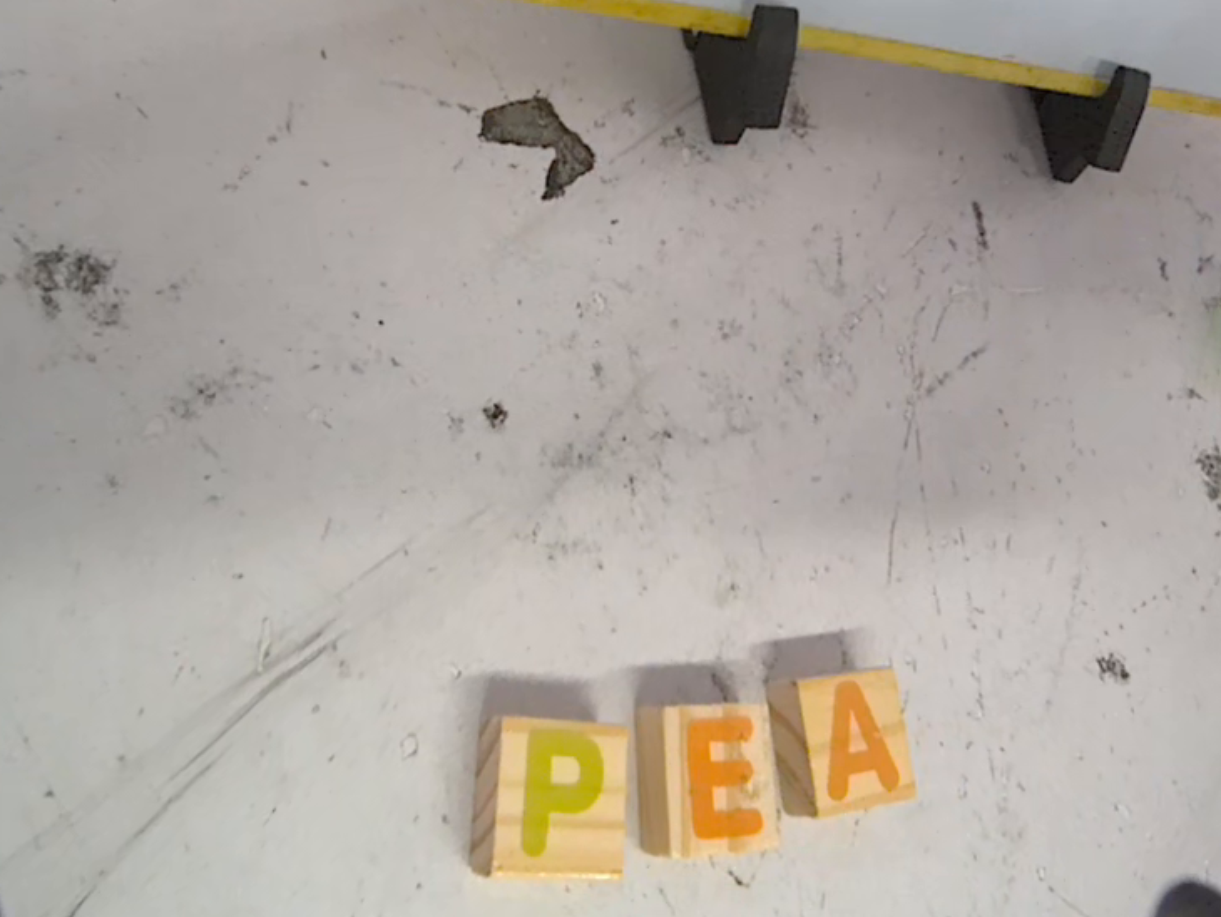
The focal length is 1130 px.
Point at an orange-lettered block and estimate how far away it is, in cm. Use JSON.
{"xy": [699, 747], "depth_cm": 25.7}
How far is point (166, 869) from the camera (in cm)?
21.8
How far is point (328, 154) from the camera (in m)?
0.276
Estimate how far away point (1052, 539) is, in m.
0.341
